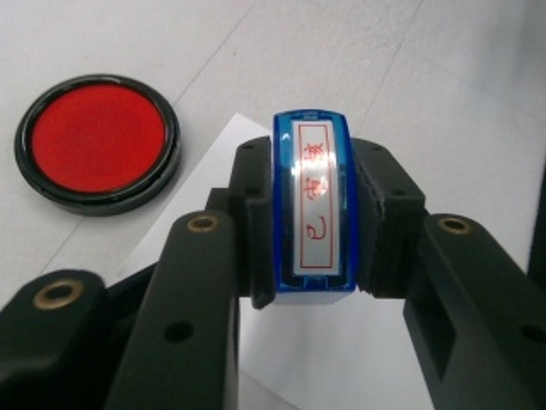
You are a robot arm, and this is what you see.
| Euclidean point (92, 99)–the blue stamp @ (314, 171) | 127 mm |
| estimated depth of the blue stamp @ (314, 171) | 98 mm |
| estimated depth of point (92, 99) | 173 mm |
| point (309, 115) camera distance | 106 mm |
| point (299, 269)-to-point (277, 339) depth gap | 56 mm |
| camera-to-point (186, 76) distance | 200 mm |
